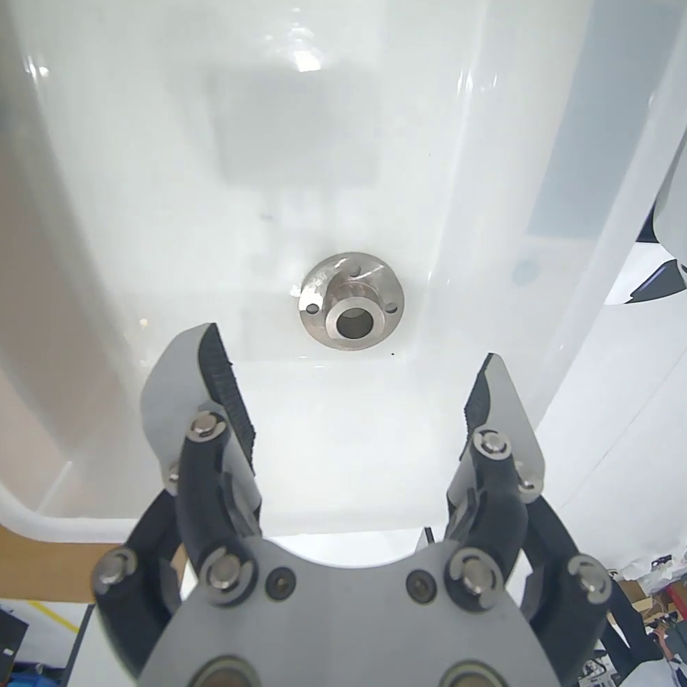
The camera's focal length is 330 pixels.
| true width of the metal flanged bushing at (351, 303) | 5 cm |
